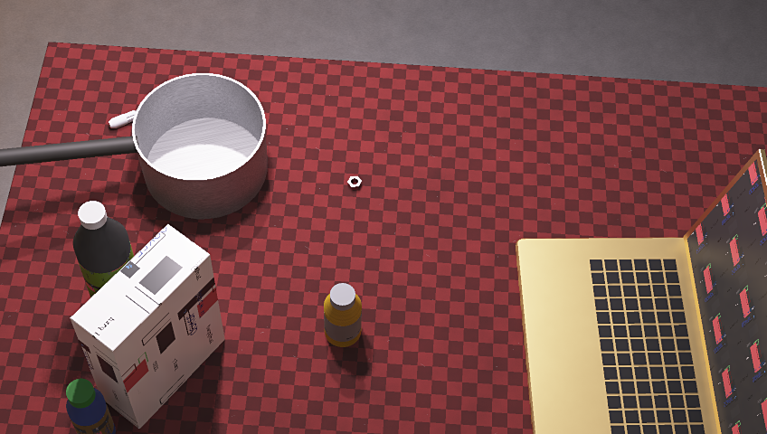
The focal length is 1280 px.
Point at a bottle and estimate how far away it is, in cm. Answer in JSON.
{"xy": [342, 316], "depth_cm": 151.4}
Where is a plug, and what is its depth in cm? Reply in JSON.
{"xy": [121, 119], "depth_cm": 173.4}
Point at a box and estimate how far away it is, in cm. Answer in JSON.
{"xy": [151, 325], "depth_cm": 137.8}
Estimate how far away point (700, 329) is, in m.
1.584
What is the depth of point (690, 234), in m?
1.639
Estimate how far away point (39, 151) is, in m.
1.579
